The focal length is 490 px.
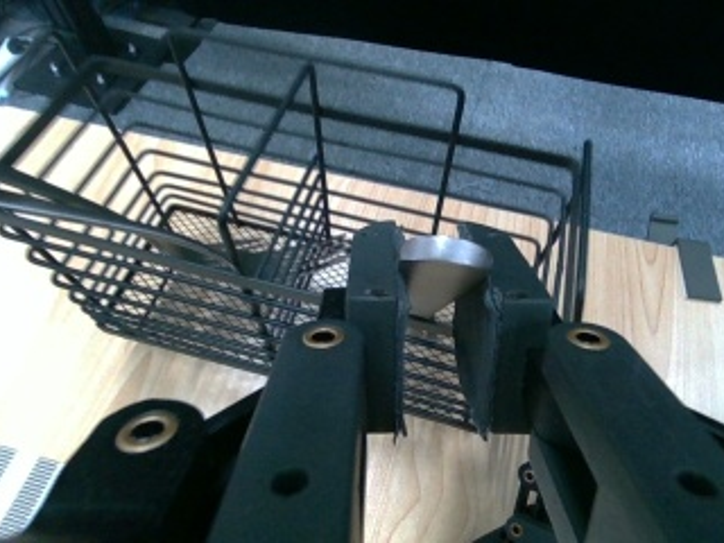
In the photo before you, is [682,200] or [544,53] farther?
[682,200]

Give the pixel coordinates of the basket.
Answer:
[256,170]

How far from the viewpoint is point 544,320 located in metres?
0.083

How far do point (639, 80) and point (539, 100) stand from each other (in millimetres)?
370

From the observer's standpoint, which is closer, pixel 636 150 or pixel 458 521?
pixel 458 521

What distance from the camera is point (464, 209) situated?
323mm

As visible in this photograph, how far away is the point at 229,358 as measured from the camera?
0.856 feet

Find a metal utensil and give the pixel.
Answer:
(442, 272)

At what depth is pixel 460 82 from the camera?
4.520 feet

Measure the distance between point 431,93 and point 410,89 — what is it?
2.32 inches

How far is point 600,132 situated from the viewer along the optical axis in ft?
4.171

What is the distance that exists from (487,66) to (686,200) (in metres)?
0.658

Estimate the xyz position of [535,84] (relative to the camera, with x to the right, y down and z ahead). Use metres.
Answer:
(0.497, -0.535, 1.371)

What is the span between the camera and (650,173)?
47.09 inches

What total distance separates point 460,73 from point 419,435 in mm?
1345

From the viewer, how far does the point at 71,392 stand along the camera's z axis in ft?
0.875

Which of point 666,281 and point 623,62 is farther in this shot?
point 623,62

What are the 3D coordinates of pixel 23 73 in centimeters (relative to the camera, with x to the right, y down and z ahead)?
(-88.2, -51.8, 134.1)

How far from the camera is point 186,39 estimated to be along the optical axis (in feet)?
4.809
